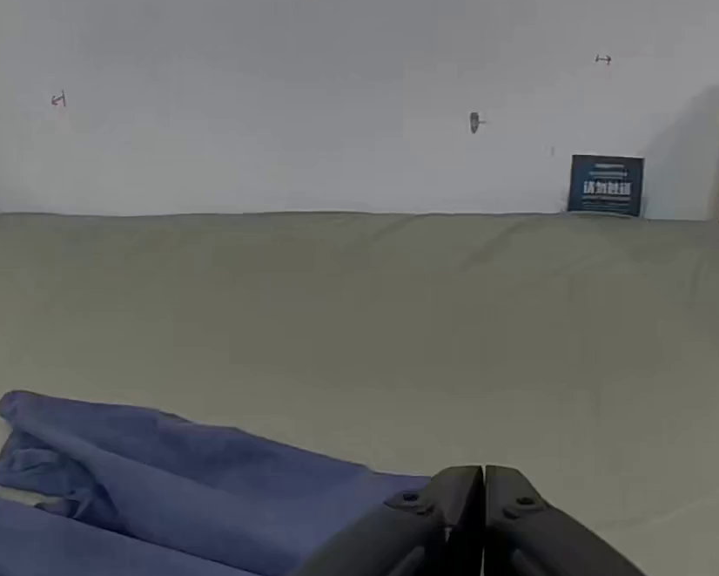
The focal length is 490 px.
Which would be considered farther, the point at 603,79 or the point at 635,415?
the point at 603,79

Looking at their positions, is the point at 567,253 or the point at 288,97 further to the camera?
the point at 288,97

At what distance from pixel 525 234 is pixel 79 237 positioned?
882 mm

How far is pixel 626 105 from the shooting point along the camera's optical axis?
2.947ft

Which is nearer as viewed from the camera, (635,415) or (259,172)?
(635,415)

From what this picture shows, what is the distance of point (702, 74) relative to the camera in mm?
837

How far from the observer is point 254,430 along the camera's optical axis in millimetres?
435

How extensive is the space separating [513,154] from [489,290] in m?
0.46

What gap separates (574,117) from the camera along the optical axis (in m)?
0.93

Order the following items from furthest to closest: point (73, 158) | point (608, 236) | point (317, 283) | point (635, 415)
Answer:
point (73, 158) > point (608, 236) > point (317, 283) > point (635, 415)

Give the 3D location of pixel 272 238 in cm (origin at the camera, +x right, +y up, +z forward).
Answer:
(-15.8, 8.6, 87.9)

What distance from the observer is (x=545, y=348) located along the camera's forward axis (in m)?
0.51

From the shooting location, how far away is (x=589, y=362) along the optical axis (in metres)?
0.48

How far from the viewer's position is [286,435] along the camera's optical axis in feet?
1.41

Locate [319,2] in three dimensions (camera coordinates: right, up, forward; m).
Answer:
(-0.105, 0.556, 0.878)

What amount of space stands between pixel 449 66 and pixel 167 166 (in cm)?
64.9

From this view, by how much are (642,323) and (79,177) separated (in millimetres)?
1210

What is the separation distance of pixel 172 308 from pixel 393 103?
1.950 feet

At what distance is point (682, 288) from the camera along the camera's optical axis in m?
0.60

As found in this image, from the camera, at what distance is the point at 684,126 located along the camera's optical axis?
897 millimetres

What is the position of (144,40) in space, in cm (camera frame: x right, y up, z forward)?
(-49.1, 51.0, 93.7)

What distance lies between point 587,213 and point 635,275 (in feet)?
1.25

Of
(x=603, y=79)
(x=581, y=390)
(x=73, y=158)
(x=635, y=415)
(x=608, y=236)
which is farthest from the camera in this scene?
(x=73, y=158)
